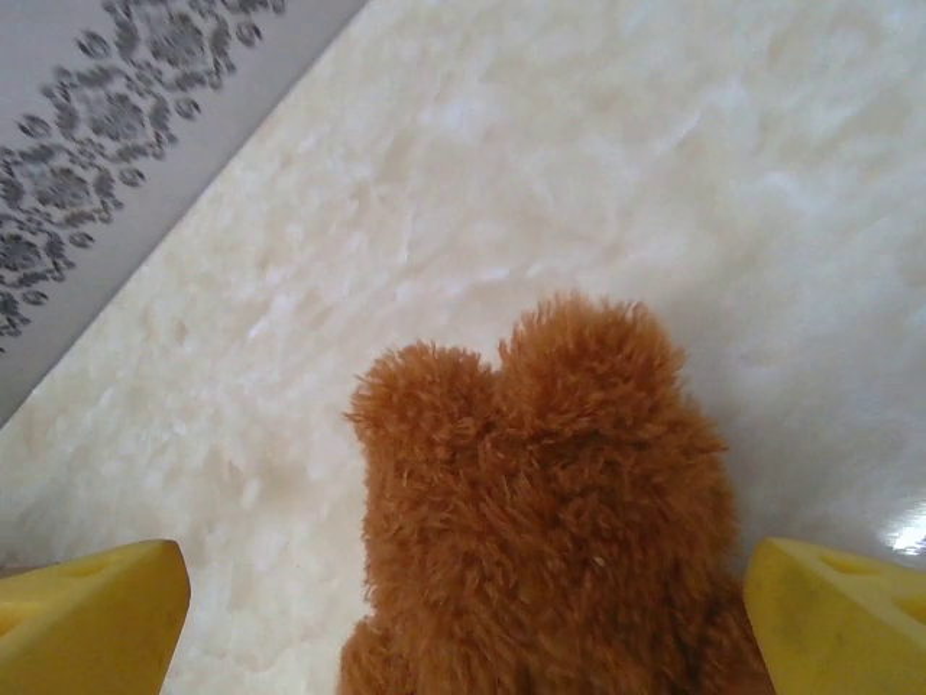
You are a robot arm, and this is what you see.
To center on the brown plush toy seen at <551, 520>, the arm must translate right.
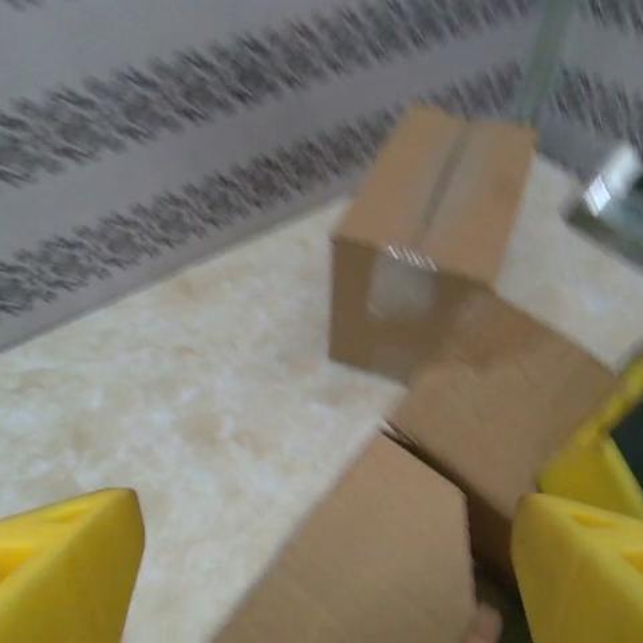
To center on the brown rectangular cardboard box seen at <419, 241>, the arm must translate right.
